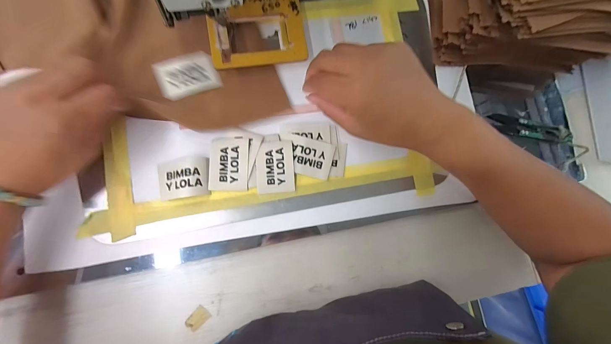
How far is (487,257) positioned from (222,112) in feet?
1.21

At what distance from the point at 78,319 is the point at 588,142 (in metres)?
0.66

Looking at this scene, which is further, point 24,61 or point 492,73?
point 492,73

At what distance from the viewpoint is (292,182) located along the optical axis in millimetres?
288

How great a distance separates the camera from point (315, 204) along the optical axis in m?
0.29

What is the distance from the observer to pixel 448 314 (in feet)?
0.66

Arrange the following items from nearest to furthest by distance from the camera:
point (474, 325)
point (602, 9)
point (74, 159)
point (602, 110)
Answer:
point (474, 325)
point (74, 159)
point (602, 9)
point (602, 110)

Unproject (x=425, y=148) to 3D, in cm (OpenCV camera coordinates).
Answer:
(10.7, -2.1, 23.2)

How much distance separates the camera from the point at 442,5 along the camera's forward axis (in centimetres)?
30.4

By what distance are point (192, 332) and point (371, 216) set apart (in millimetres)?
233

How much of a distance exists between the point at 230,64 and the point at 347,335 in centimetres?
27.9

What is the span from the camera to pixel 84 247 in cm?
26.3

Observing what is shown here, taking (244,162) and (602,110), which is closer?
(244,162)

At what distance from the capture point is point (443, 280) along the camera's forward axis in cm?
32.4

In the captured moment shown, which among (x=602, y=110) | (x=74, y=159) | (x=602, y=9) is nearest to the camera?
(x=74, y=159)

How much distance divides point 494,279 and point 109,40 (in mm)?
528

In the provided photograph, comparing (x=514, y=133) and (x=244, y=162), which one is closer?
(x=244, y=162)

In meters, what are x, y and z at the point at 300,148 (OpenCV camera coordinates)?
(-0.006, -0.026, 0.290)

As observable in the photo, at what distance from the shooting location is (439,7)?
0.31 meters

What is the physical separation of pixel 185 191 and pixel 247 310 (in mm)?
147

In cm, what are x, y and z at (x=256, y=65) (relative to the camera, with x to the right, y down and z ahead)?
(-5.6, -12.1, 29.4)

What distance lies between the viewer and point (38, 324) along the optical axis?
0.875 feet

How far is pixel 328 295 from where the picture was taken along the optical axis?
0.30m
